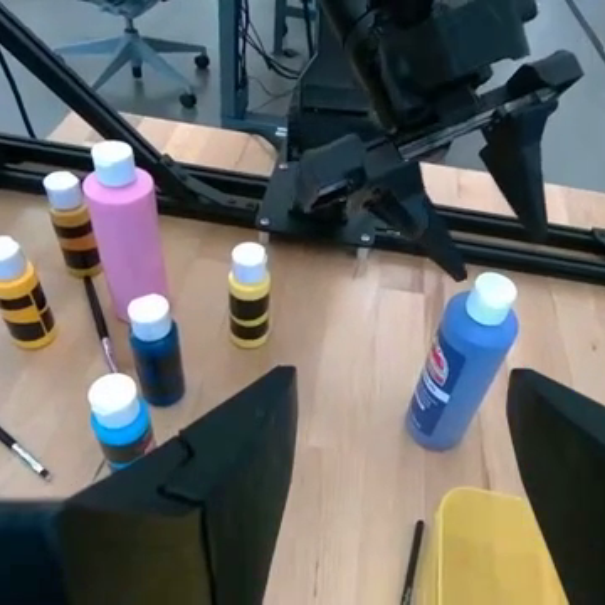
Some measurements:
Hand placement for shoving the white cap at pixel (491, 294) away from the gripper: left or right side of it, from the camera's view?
left
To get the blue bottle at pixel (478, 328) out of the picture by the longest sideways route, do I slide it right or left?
left
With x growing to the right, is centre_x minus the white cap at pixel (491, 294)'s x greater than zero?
no
